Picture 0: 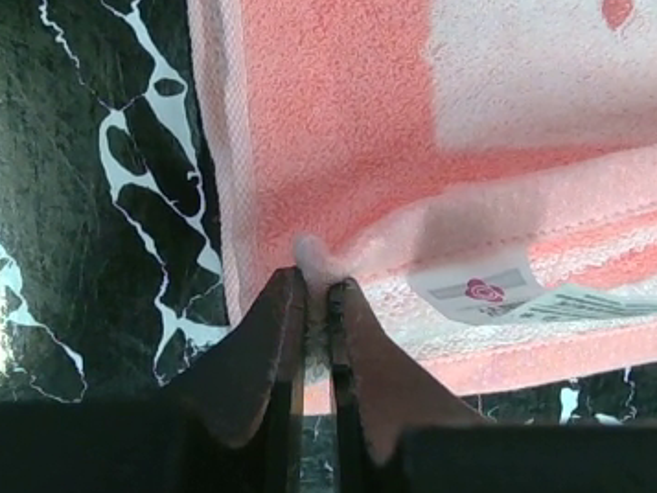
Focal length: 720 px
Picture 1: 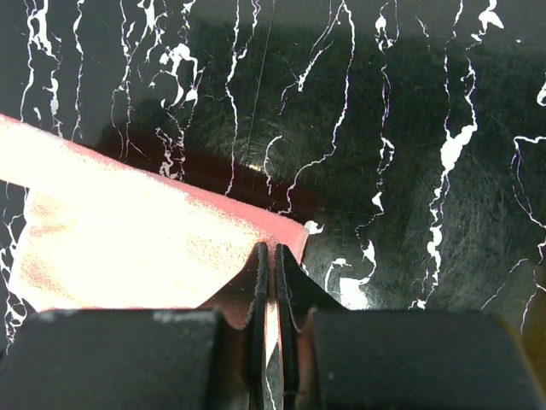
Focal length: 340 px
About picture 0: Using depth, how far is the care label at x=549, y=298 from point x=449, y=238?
The distance is about 3.7 cm.
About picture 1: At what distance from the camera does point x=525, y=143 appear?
Looks like 18.3 cm.
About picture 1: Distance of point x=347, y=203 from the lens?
Somewhere near 21.5 cm.
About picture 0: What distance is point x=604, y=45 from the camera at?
Point x=604, y=45 sits about 19.9 cm away.
